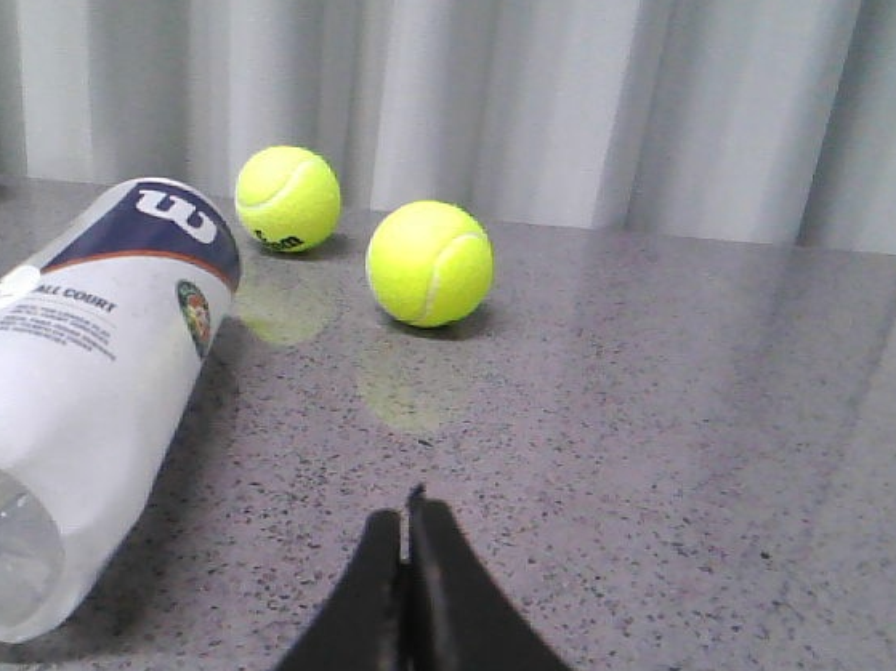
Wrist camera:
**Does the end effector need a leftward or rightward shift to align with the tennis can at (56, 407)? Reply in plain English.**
Left!

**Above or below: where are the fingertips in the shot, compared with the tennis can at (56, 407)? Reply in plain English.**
In the shot, the fingertips are below the tennis can at (56, 407).

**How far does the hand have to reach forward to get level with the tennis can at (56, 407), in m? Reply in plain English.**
Roughly 0.080 m ahead of the tips.

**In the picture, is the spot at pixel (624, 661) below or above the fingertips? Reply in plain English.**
The spot at pixel (624, 661) appears below the fingertips in the picture.

